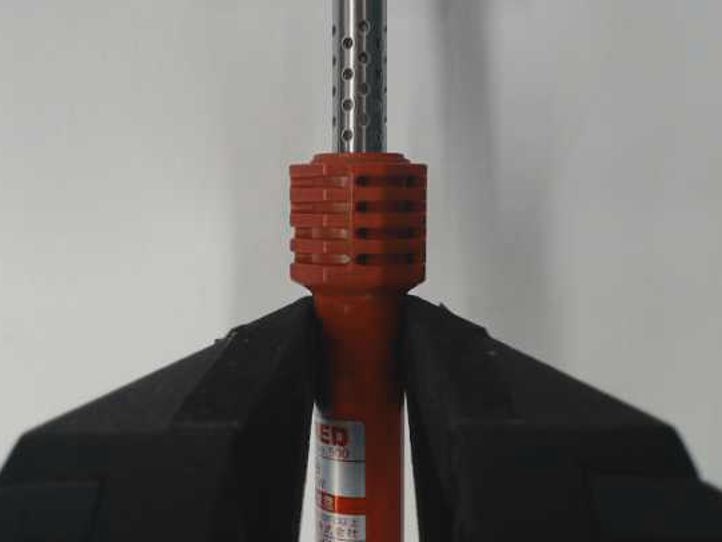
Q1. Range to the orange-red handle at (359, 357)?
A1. 14.9 cm

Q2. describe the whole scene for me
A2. Two black gripper fingers come in from the lower left and right with an upright orange-red tool between them. The tool has a slotted, ribbed collar, a shiny metal tube with holes above it, and a silver and red printed label on the lower part. The background is a plain pale grey surface with soft shadows.

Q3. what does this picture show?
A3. An orange-red handled tool with a perforated metal tube, resembling a soldering iron, sits upright between two black gripper fingers.

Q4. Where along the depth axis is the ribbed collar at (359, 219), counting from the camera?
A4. 14.5 cm

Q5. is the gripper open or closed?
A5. Closed on an object

